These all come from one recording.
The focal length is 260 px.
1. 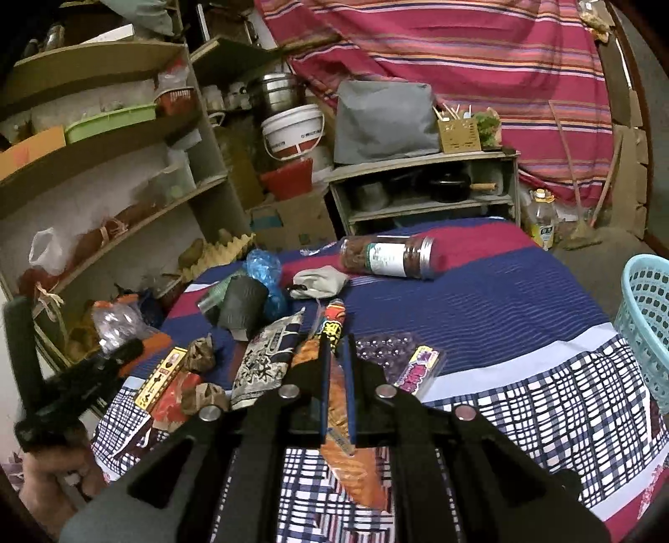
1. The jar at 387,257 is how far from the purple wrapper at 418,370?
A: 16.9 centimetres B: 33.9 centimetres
A: 16.9 centimetres
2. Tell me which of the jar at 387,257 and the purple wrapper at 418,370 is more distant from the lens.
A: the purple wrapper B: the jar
B: the jar
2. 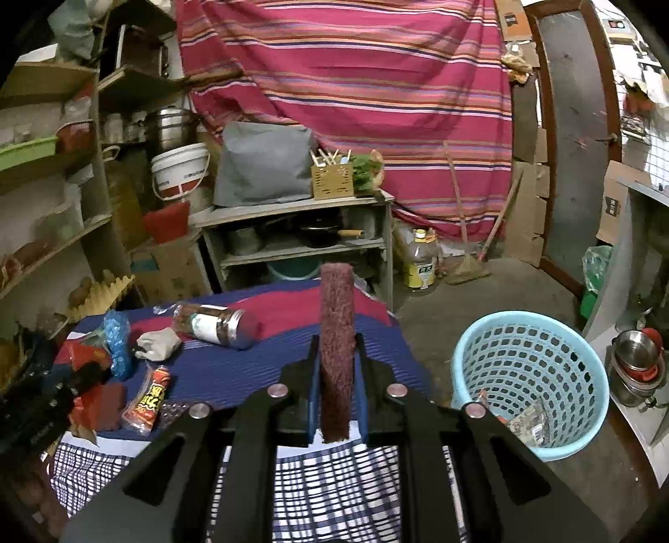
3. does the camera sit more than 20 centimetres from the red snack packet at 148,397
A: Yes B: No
A: Yes
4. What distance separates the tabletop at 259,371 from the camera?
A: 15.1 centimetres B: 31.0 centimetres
B: 31.0 centimetres
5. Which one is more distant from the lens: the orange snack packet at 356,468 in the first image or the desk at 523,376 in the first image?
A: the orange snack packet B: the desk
B: the desk
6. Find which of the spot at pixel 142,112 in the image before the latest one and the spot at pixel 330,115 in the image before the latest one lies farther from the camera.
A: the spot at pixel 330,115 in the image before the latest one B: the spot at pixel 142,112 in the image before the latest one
A: the spot at pixel 330,115 in the image before the latest one
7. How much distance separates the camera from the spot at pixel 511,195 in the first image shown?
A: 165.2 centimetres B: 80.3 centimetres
B: 80.3 centimetres
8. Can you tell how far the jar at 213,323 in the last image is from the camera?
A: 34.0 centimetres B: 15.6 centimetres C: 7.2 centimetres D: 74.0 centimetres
A: 34.0 centimetres
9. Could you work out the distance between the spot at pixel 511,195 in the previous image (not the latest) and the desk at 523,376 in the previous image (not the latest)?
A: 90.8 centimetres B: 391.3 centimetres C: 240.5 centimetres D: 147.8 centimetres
A: 90.8 centimetres
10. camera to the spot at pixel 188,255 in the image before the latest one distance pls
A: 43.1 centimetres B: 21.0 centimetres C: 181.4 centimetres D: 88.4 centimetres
D: 88.4 centimetres
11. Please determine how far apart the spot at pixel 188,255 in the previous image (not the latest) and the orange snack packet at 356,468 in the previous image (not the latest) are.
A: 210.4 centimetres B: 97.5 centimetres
B: 97.5 centimetres
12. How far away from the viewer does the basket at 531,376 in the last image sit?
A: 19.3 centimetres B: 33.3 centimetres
B: 33.3 centimetres
